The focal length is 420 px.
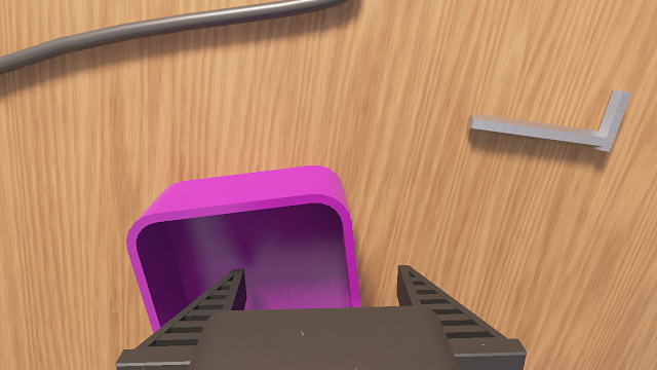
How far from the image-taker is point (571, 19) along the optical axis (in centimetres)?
14.5

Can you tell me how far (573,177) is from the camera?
16.5cm

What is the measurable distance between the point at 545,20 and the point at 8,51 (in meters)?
0.182

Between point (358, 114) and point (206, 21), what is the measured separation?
0.060 meters

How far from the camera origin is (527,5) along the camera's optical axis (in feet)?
0.467

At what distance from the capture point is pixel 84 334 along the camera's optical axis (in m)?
0.179

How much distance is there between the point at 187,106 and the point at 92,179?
0.046 meters

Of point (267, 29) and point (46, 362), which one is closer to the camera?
point (267, 29)

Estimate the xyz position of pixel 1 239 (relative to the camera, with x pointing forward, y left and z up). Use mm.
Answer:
(163, 127, -21)

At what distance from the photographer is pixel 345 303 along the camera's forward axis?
0.578ft

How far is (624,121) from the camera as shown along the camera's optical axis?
15.8 cm

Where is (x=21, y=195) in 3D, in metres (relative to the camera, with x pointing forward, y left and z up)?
(0.157, 0.115, -0.004)

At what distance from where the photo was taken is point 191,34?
0.141 m

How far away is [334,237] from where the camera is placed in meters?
0.165

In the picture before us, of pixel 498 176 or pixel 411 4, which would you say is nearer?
pixel 411 4

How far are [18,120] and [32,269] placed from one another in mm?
61

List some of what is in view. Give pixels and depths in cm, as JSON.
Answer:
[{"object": "hex key", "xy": [557, 132], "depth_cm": 15.2}, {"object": "tray", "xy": [257, 242], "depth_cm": 16.4}]
